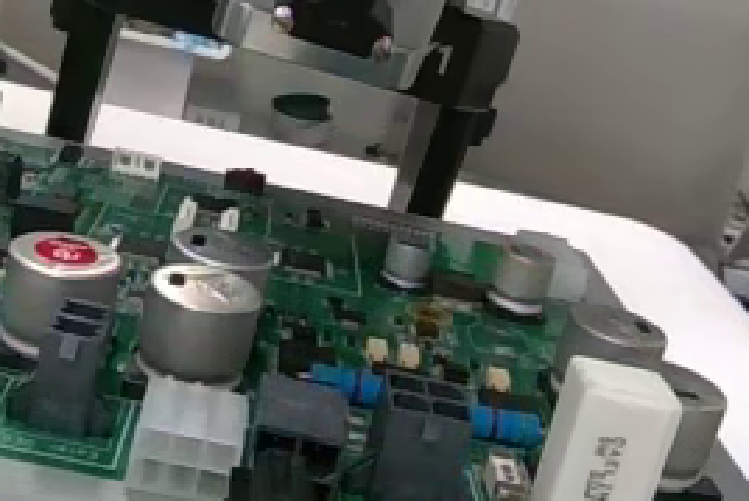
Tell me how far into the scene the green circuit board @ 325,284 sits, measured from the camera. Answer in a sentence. That's 0.223 m.
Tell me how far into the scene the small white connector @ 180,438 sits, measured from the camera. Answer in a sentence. That's 0.145 m.
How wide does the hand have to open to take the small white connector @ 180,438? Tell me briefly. The small white connector @ 180,438: about 0.014 m.
